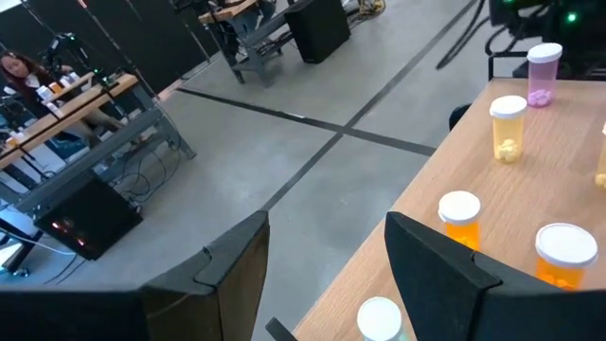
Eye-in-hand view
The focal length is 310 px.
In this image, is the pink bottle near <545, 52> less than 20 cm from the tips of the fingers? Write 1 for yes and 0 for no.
0
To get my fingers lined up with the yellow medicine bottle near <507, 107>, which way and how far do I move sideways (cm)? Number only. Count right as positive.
16.4
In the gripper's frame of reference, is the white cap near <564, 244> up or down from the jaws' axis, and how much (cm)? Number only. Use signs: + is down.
4.1
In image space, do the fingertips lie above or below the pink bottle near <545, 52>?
below
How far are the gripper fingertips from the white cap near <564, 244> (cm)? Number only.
15.0
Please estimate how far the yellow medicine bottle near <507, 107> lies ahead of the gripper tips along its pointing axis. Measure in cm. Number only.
16.9
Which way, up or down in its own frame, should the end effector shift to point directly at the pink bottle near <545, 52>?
up
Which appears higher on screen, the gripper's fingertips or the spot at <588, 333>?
the gripper's fingertips
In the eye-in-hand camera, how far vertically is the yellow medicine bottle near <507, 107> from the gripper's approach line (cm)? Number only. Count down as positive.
-1.9
